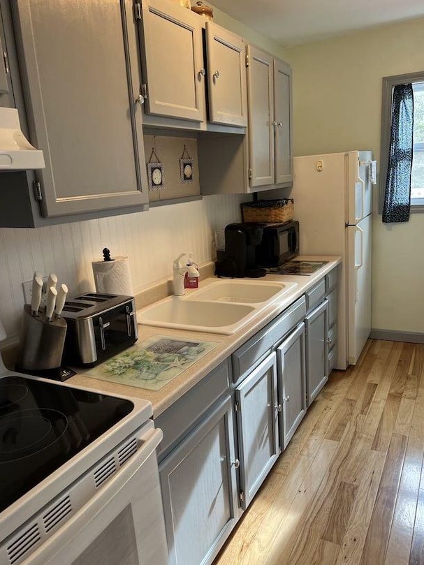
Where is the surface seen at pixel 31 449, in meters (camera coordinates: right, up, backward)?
(-0.42, -0.39, -1.06)

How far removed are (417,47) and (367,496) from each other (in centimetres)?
317

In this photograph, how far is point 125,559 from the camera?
1.12 metres

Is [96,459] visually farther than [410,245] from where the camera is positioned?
No

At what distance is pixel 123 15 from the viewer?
1.58 meters

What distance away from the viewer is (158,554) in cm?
126

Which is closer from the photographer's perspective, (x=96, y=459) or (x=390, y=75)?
(x=96, y=459)

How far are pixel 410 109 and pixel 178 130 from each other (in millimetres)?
2169

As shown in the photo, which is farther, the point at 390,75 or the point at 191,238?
the point at 390,75

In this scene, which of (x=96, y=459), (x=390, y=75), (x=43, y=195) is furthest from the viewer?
(x=390, y=75)

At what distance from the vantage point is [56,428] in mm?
1150

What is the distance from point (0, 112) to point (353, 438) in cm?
240

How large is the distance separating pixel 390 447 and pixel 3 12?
2.60 meters

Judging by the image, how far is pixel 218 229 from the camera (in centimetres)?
297

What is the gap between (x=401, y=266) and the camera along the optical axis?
3853 mm

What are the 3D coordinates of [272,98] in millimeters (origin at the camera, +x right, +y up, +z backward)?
(372, 1126, -2804)

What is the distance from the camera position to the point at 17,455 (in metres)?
1.04

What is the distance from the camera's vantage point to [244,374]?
1.87 metres

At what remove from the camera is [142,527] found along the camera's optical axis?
1.19m

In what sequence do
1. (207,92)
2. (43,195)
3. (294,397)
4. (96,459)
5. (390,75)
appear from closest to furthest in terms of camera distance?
1. (96,459)
2. (43,195)
3. (207,92)
4. (294,397)
5. (390,75)

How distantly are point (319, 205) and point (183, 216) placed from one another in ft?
3.87

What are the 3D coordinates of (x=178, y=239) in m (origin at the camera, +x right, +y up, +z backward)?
(-0.19, 0.24, -2.57)

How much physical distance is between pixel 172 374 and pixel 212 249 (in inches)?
61.2
